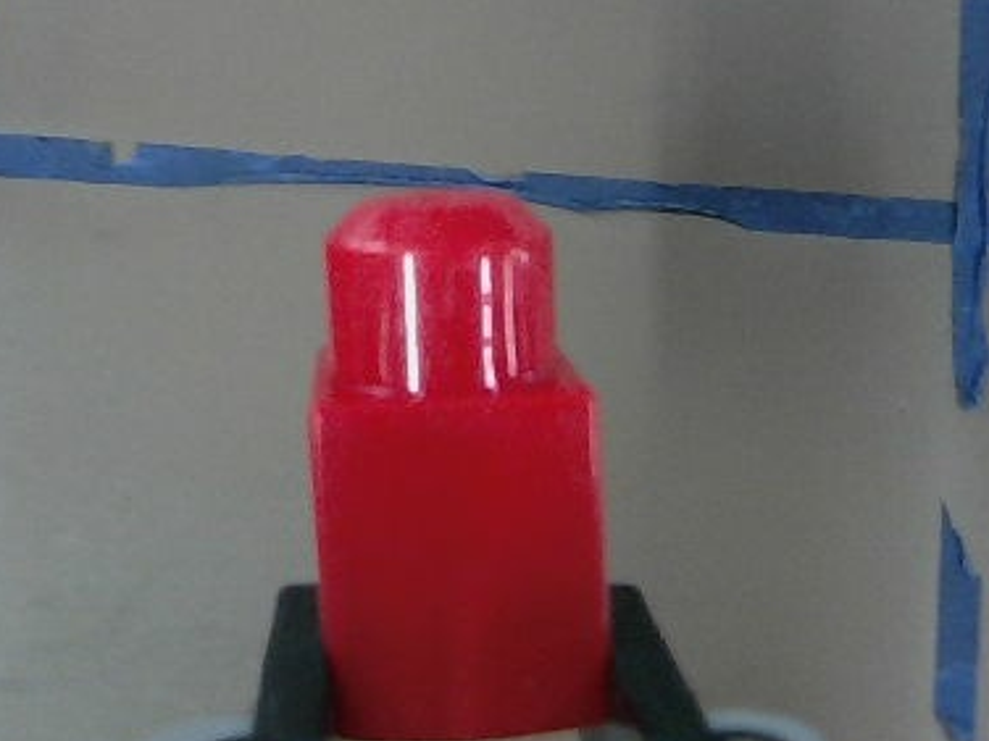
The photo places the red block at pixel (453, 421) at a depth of 13 centimeters.
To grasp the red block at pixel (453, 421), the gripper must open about 3 centimeters.
